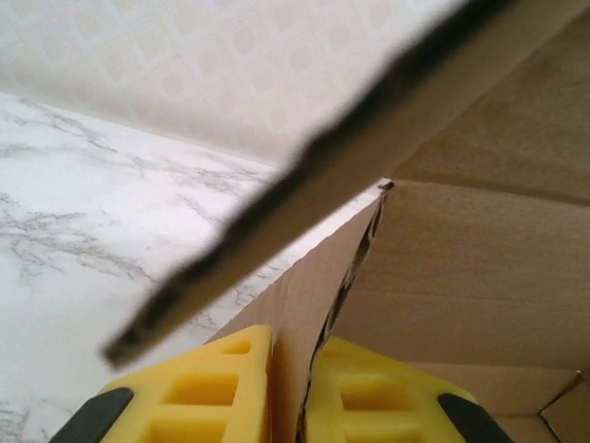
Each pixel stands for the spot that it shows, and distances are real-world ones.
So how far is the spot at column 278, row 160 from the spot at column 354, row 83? Roughly 12.9 centimeters in a straight line.
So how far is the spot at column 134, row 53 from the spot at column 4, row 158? Roughly 17.7 centimeters in a straight line.
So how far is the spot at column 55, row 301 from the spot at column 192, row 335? Roughly 8.6 centimeters in a straight line.
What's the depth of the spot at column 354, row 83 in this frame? Depth: 46.7 centimeters.
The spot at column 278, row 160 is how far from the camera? It's about 51.2 centimeters away.
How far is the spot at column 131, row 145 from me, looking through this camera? 41.5 centimeters from the camera.
